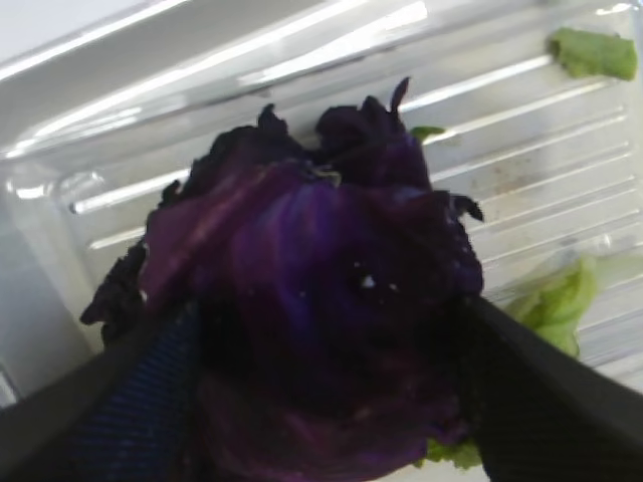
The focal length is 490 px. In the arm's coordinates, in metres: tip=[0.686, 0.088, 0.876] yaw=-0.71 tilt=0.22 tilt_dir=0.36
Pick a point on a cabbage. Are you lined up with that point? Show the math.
Cabbage: at (325, 261)
Going straight down, the gripper lands at: (326, 331)
Offset right in the image ≈ -0.002 m
Offset up in the image ≈ 0.021 m
Image right, in the arm's axes = (cos(yaw), sin(yaw)) = (cos(-0.71), sin(-0.71)) = (0.758, -0.652)
Image up, in the arm's axes = (-sin(yaw), cos(yaw)) = (0.652, 0.758)
Move = offset right · image right + offset up · image up = -0.002 · (0.758, -0.652) + 0.021 · (0.652, 0.758) = (0.012, 0.017) m
Target = tip + move = (0.686, 0.088) + (0.012, 0.017) = (0.698, 0.105) m
Length of the move = √(0.012² + 0.017²) = 0.021 m
Lined up (within 0.02 m)? 0.021 ≥ 0.02, so no
